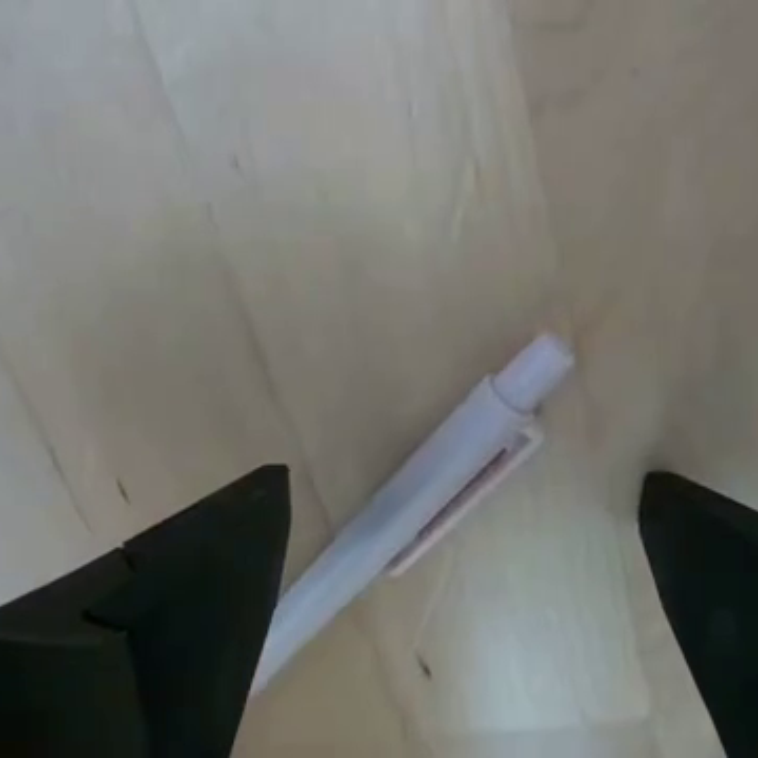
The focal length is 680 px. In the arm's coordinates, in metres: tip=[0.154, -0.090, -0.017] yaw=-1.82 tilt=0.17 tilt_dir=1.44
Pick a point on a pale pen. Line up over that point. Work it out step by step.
Pale pen: pixel (445, 495)
Where the gripper would land: (471, 504)
Error right in the image ≈ -0.004 m
Error up in the image ≈ 0.003 m
Image right, in the arm's axes = (cos(yaw), sin(yaw)) = (cos(-1.82), sin(-1.82)) = (-0.247, -0.969)
Image up, in the arm's axes = (-sin(yaw), cos(yaw)) = (0.969, -0.247)
Move = error right × image right + error up × image up = -0.004 × (-0.247, -0.969) + 0.003 × (0.969, -0.247) = (0.004, 0.003) m
Target = tip + move = (0.154, -0.090) + (0.004, 0.003) = (0.158, -0.087) m
Length of the move = √(0.004² + 0.003²) = 0.005 m
Lined up before the move (within 0.02 m)? 0.005 < 0.02, so yes
